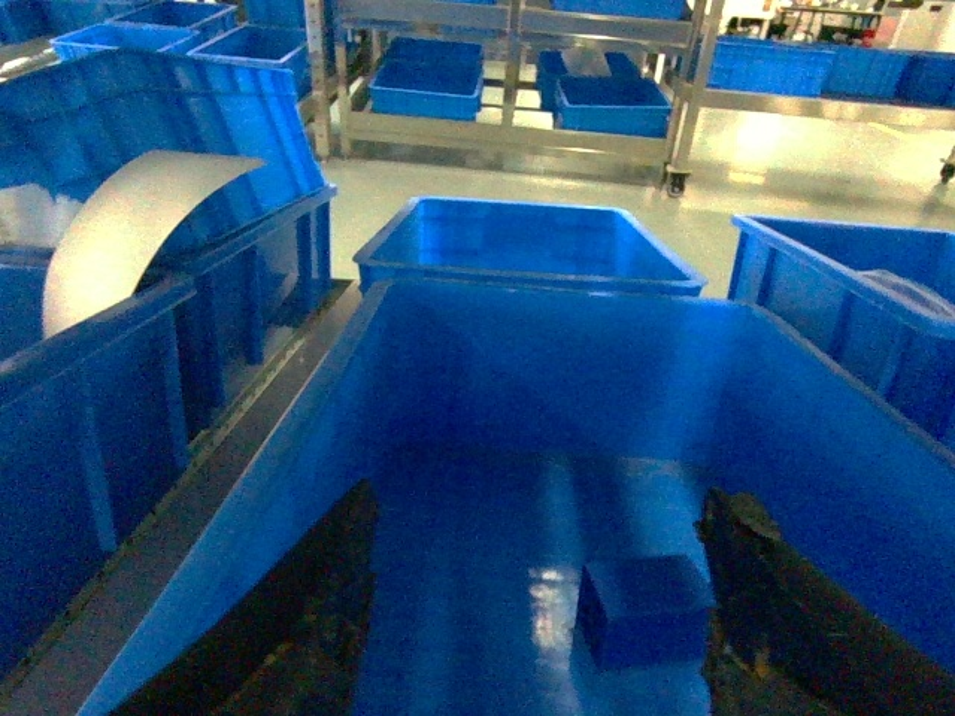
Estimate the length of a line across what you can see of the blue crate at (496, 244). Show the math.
True span: about 32.4 cm
Edges: (368, 243), (667, 247)
Apparent span = sqrt((667 - 368)^2 + (247 - 243)^2) = 299 px
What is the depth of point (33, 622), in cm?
33.3
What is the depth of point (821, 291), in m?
0.65
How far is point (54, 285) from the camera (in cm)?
43.5
